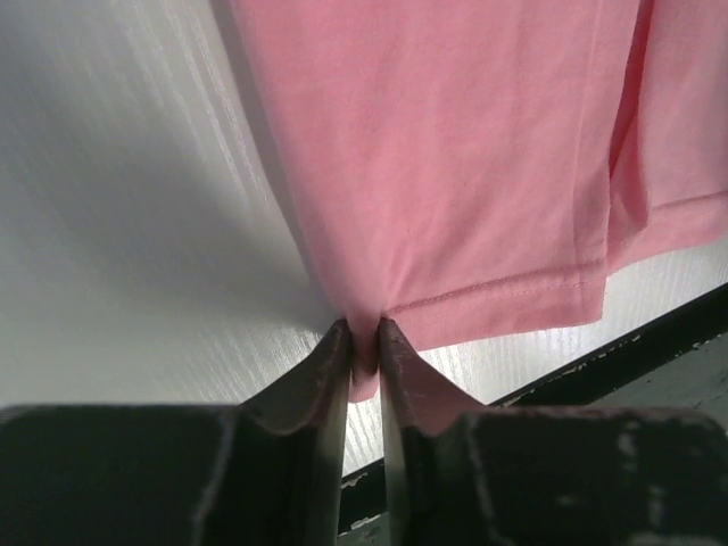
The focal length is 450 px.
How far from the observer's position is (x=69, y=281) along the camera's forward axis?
0.111 metres

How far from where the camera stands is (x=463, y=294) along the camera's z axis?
153 mm

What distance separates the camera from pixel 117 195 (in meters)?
0.105

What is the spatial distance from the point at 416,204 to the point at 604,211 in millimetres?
73

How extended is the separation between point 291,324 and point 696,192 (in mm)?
166

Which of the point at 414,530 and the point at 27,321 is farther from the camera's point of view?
the point at 27,321

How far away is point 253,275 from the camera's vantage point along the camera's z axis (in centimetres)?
12.8

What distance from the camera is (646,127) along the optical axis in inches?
5.85

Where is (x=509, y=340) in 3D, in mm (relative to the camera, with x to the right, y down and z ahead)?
(60, 27, 183)

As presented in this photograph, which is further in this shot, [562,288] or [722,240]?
[722,240]

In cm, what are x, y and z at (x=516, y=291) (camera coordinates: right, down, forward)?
(5.5, 0.6, 15.9)

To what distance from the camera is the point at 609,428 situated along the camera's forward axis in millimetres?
32

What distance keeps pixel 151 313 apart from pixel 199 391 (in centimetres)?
3.3

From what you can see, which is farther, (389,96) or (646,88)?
(646,88)

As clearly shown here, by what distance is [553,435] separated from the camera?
0.102 feet

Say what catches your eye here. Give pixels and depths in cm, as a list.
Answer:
- shirt (455, 148): 12.9 cm

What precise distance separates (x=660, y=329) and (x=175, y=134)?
24.9 centimetres

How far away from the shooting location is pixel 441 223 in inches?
5.45
